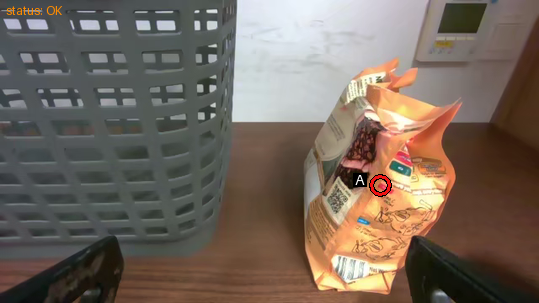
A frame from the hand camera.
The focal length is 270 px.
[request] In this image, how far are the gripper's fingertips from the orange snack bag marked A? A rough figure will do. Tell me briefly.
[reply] My estimate: 146 millimetres.
